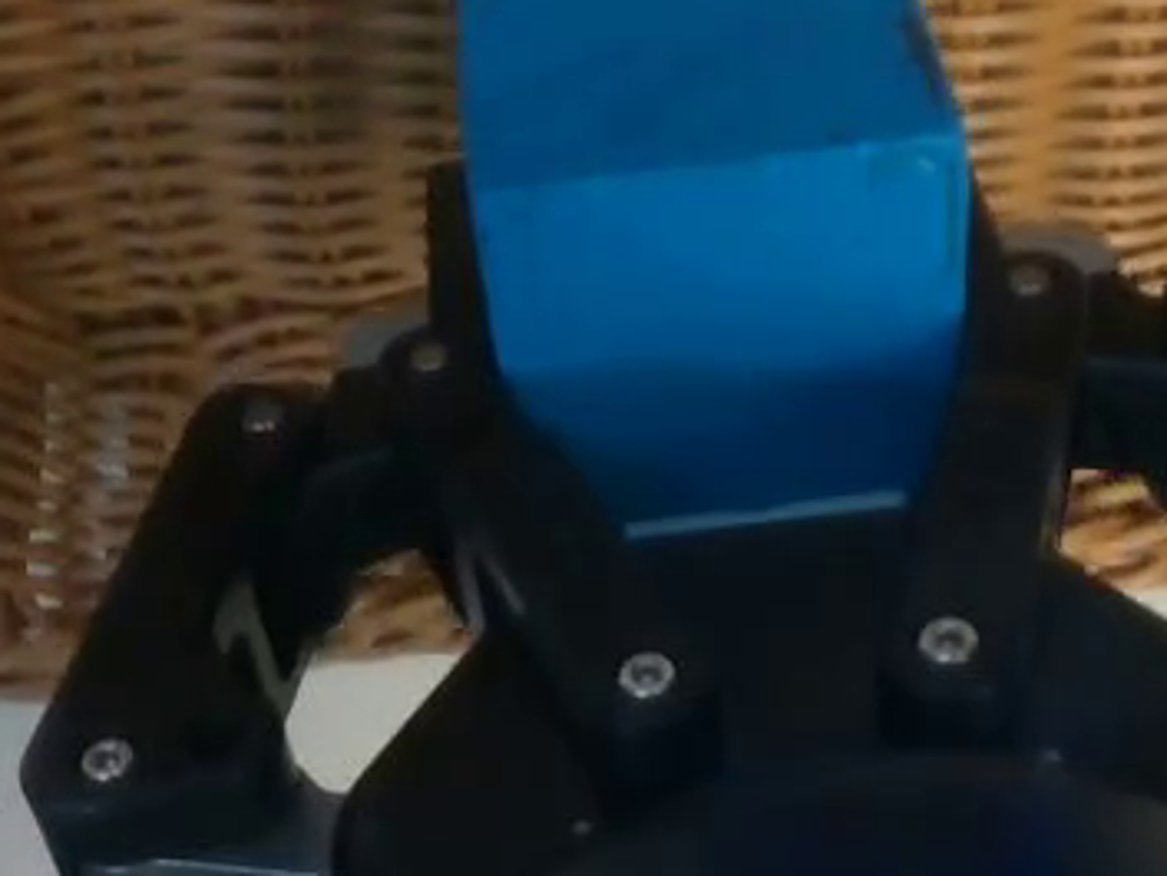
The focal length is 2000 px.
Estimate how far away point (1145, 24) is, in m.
0.303
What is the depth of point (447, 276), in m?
0.187
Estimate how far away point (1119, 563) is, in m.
0.298
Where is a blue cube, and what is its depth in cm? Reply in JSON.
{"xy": [719, 170], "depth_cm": 16.3}
